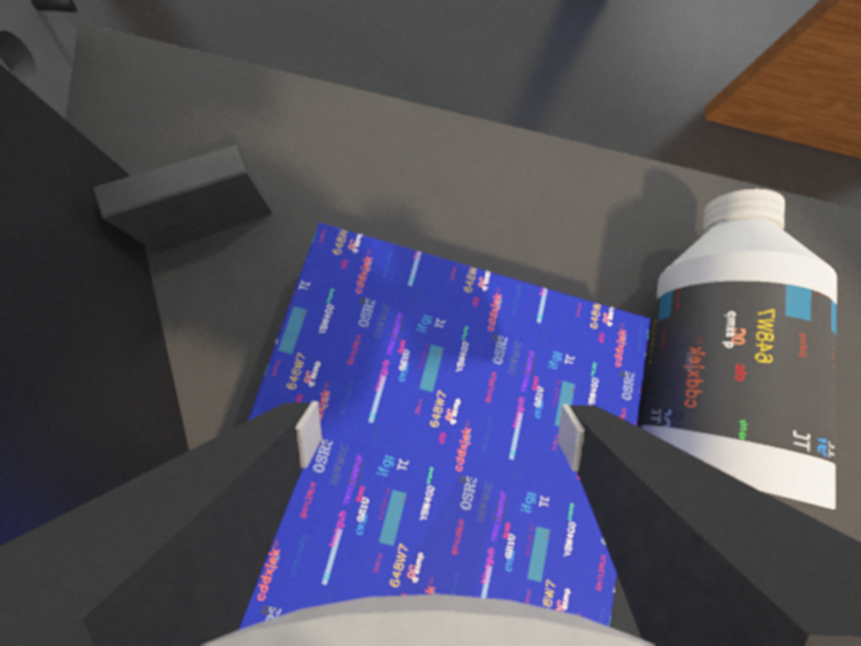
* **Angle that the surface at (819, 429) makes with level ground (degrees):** 11
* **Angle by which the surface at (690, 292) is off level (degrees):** 73
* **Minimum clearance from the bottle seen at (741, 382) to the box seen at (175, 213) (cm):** 19.1
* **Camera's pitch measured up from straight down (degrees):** 13
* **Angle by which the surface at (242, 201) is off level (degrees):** 90
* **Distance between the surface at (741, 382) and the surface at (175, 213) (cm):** 23.2
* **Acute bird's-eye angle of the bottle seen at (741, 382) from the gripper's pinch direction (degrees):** 77
